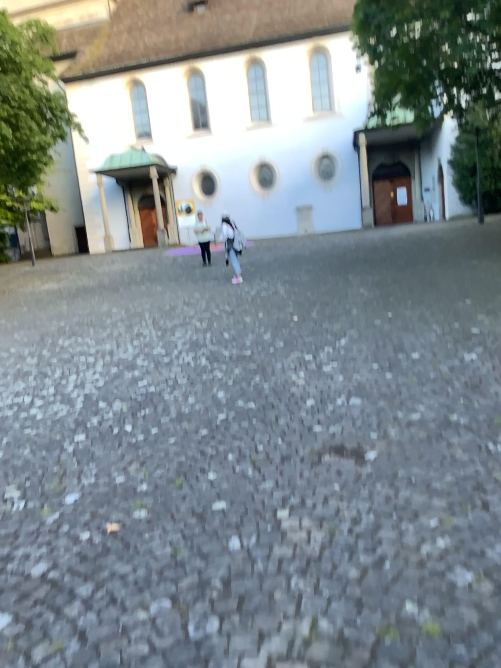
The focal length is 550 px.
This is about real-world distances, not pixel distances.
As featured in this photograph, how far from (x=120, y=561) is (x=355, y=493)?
123 cm

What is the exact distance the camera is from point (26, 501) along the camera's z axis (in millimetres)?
3268

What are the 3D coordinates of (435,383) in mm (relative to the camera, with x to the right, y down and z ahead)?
(1526, 466, 4512)

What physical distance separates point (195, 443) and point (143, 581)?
1.63 meters

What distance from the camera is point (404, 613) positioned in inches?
75.7

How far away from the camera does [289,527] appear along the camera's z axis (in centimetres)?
262

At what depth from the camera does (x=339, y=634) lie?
6.08ft

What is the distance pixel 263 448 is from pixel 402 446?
89 cm

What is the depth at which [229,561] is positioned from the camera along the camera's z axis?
2.38m

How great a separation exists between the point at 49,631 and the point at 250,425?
226 cm

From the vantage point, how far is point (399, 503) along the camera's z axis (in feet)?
8.96

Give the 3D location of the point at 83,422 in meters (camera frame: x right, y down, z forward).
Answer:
(-1.41, 0.82, 4.68)

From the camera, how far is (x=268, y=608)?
2035 millimetres

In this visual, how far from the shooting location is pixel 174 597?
7.08 feet

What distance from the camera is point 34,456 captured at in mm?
4051

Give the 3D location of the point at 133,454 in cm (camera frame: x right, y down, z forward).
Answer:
(-81, 89, 383)
